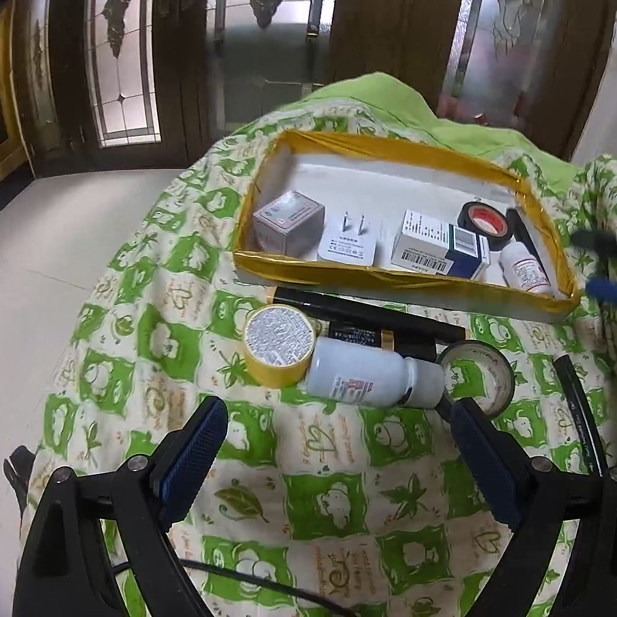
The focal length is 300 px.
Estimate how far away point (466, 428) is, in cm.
9.3
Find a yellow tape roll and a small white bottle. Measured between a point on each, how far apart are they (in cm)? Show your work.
Yellow tape roll: pixel (278, 335), depth ≈ 16.1 cm
Small white bottle: pixel (344, 371), depth ≈ 15.7 cm
Difference across the image ≈ 4.0 cm
Depth difference = 16.1 - 15.7 = 0.4 cm
Total distance = √(difference across the image² + depth difference²) = √(4.0² + 0.4²) = 4.0 cm
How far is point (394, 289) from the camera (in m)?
0.21
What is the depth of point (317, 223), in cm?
22.8
